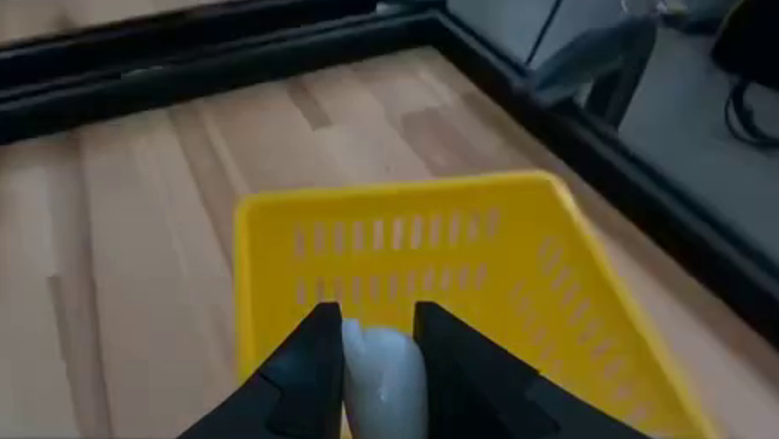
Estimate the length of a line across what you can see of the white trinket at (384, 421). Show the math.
Physical size ≈ 1.3 cm
Edges: (348, 422), (427, 420)
Size in the image = sqrt((427 - 348)^2 + (422 - 420)^2) = 79 px
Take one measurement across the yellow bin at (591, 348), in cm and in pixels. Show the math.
Physical size ≈ 11.7 cm
Edges: (237, 252), (637, 310)
Size in the image = sqrt((637 - 237)^2 + (310 - 252)^2) = 404 px
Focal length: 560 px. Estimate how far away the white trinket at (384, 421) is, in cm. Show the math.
Depth = focal length * physical size / size in the image = 560 * 1.3 / 79 = 9.2 cm
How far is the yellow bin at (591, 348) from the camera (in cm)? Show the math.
Depth = focal length * physical size / size in the image = 560 * 11.7 / 404 = 16.2 cm
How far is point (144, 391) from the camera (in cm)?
20.2
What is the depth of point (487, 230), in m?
0.21
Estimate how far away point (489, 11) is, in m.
2.14
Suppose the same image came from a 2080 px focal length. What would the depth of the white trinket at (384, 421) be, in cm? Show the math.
Depth = focal length * physical size / size in the image = 2080 * 1.3 / 79 = 34.2 cm
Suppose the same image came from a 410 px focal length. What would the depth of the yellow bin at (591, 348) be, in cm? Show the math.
Depth = focal length * physical size / size in the image = 410 * 11.7 / 404 = 11.9 cm
